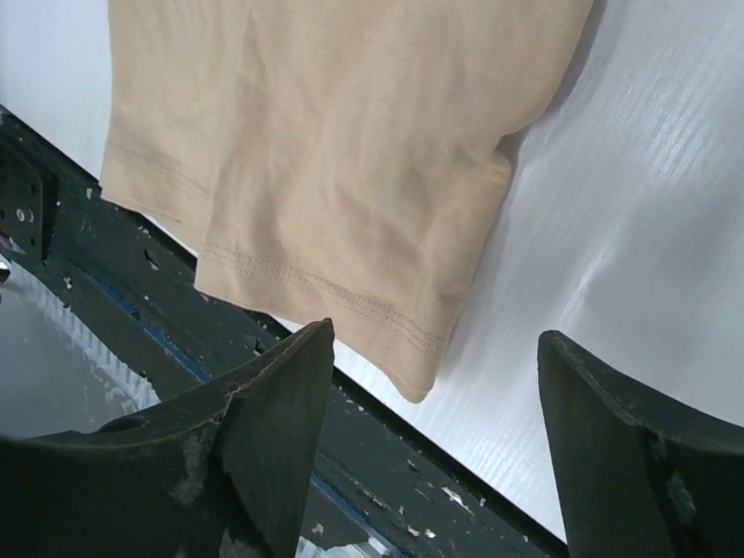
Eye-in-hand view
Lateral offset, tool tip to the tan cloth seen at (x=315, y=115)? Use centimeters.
Around 5.1 cm left.
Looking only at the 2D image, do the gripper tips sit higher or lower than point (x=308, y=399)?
In the 2D image, the gripper tips appear higher than point (x=308, y=399).
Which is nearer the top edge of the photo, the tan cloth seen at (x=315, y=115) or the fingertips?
The tan cloth seen at (x=315, y=115) is closer to the top edge than the fingertips.
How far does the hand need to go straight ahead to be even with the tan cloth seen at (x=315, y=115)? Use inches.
About 4.1 in along the axis.
